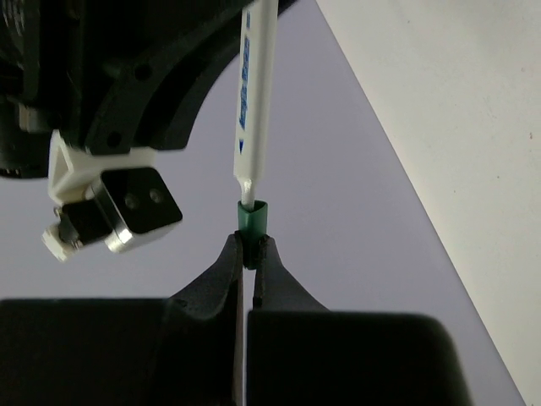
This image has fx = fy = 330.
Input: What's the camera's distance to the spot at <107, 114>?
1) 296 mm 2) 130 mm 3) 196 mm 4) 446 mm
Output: 2)
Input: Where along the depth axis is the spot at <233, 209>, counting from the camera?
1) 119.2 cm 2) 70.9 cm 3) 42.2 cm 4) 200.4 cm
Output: 2)
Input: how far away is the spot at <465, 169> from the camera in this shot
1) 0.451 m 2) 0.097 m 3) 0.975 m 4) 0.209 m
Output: 1)
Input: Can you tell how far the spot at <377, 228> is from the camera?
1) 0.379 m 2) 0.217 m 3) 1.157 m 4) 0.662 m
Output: 4)
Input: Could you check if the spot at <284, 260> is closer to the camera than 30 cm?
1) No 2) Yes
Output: 1)
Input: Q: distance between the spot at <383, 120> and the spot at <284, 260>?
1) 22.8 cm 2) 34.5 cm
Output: 2)
